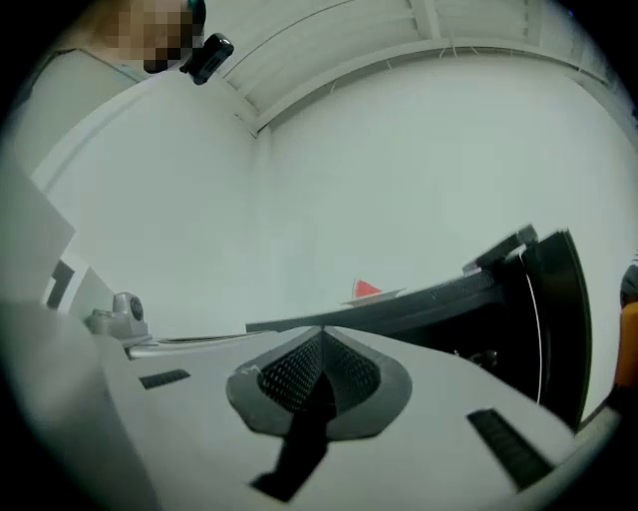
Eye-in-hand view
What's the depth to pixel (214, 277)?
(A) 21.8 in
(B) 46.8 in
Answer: (A) 21.8 in
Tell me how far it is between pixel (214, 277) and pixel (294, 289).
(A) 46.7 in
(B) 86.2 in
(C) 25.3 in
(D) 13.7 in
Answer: (D) 13.7 in
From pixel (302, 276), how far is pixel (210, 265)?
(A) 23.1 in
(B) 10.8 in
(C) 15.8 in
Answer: (C) 15.8 in
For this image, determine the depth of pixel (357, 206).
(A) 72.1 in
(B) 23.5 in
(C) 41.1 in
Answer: (B) 23.5 in
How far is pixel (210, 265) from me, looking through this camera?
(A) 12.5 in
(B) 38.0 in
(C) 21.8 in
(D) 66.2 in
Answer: (C) 21.8 in
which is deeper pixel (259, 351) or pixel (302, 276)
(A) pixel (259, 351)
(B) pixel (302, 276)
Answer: (B) pixel (302, 276)
